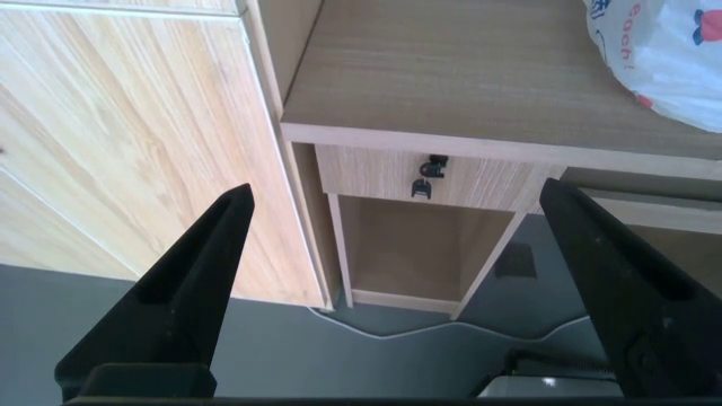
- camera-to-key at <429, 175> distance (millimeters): 433
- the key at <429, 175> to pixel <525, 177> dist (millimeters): 120
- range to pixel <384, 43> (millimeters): 474
